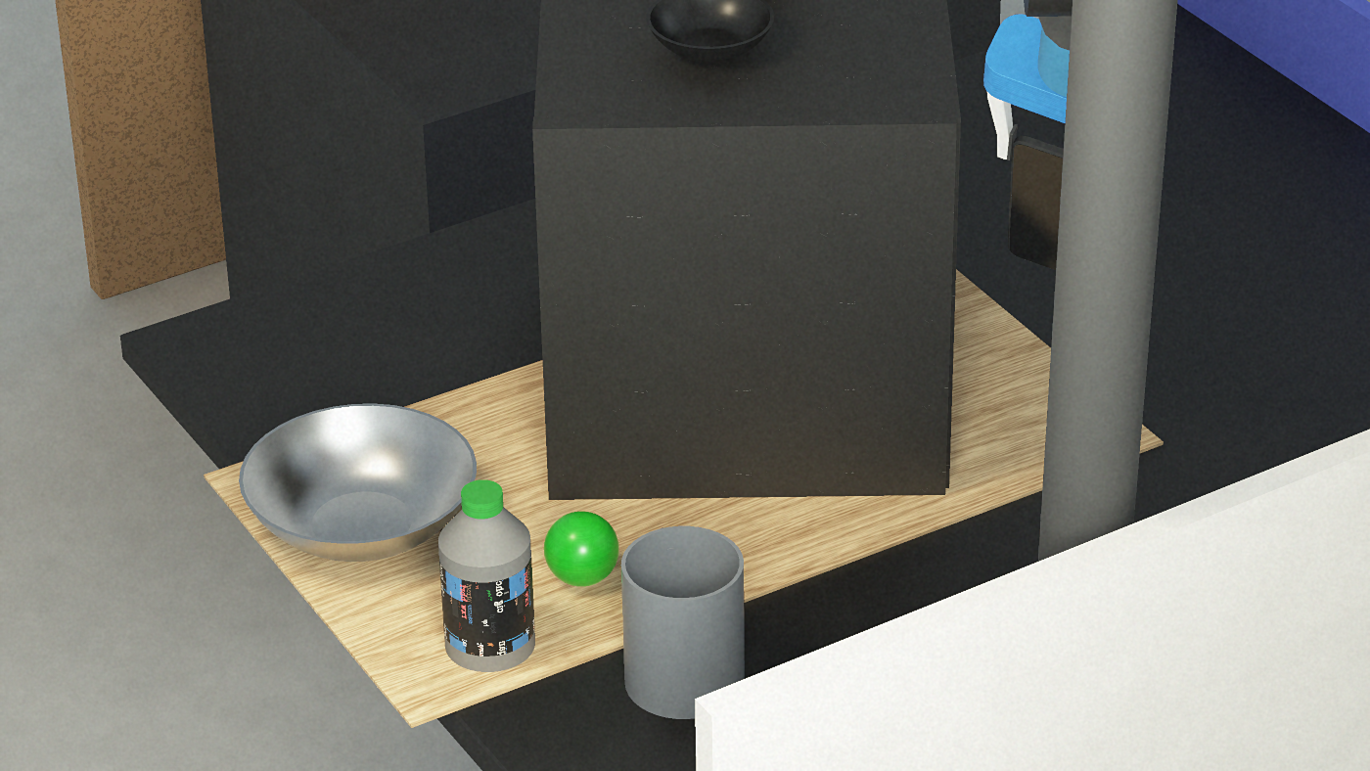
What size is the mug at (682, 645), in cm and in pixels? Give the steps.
Physical span: about 13.8 cm
Endpoints: (681, 526), (684, 718)
Span in pixels = sqrt((684 - 681)^2 + (718 - 526)^2) = 192 px
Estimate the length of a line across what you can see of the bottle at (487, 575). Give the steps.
Physical span: about 6.6 cm
Endpoints: (441, 578), (532, 573)
Span in pixels = sqrt((532 - 441)^2 + (578 - 573)^2) = 91 px
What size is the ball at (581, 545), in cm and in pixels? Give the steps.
Physical span: about 5.5 cm
Endpoints: (581, 512), (581, 586)
Span in pixels = 586 - 512 = 74 px
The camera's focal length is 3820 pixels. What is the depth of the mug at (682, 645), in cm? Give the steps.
Distance = focal length * physical span / span in pixels = 3820 * 13.8 / 192 = 274.6 cm
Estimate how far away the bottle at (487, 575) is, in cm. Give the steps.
Distance = focal length * physical span / span in pixels = 3820 * 6.6 / 91 = 277.1 cm
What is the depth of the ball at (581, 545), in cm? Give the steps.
Distance = focal length * physical span / span in pixels = 3820 * 5.5 / 74 = 283.9 cm
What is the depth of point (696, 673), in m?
2.734
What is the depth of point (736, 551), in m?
2.741
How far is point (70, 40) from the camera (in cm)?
453.9
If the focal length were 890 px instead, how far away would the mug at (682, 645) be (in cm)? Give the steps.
Distance = focal length * physical span / span in pixels = 890 * 13.8 / 192 = 64.0 cm
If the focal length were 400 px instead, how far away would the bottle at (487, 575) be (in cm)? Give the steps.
Distance = focal length * physical span / span in pixels = 400 * 6.6 / 91 = 29.0 cm
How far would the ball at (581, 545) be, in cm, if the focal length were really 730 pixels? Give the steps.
Distance = focal length * physical span / span in pixels = 730 * 5.5 / 74 = 54.3 cm
